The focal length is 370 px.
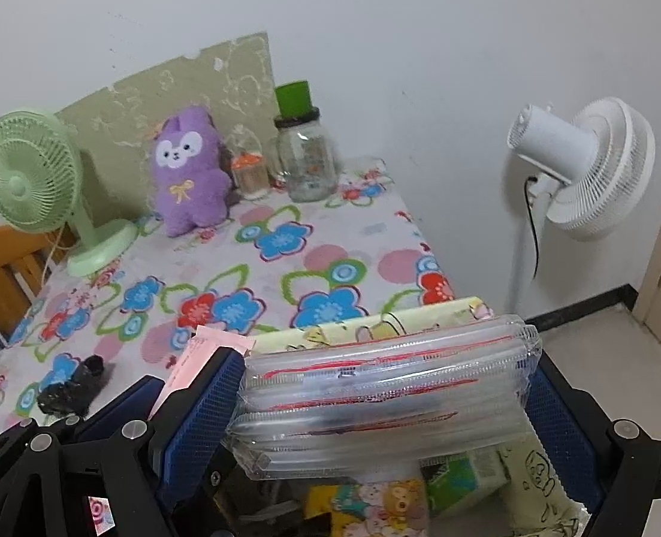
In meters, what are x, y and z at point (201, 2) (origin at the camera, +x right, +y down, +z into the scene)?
(-0.247, -0.457, 0.498)

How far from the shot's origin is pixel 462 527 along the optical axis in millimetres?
178

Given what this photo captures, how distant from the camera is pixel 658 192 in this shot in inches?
30.26

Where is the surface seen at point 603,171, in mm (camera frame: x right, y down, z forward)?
(448, -160, 473)

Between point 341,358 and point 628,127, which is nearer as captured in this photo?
point 341,358

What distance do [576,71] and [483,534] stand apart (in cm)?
85.3

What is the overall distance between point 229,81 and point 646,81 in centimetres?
98.4

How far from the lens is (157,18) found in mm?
503

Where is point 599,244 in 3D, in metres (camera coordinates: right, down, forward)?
(0.811, -0.067, 0.904)

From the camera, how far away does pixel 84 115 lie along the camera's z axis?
582 millimetres

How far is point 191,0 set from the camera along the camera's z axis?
1.616 ft

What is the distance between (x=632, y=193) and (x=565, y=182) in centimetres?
14.7

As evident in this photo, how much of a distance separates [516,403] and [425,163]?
26.78 inches

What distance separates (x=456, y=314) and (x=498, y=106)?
61.7 centimetres

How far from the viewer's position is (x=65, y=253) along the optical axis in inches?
27.54

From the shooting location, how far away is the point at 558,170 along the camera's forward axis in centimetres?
55.1

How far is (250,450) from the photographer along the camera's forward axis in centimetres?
11.3

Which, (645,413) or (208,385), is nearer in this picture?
(208,385)

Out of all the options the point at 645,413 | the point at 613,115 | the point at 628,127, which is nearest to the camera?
the point at 628,127

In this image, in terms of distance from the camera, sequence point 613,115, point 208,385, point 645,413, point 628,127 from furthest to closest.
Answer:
point 645,413
point 613,115
point 628,127
point 208,385

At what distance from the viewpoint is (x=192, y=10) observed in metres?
0.50

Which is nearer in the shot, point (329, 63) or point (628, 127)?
point (628, 127)

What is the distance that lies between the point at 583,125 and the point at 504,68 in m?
0.20
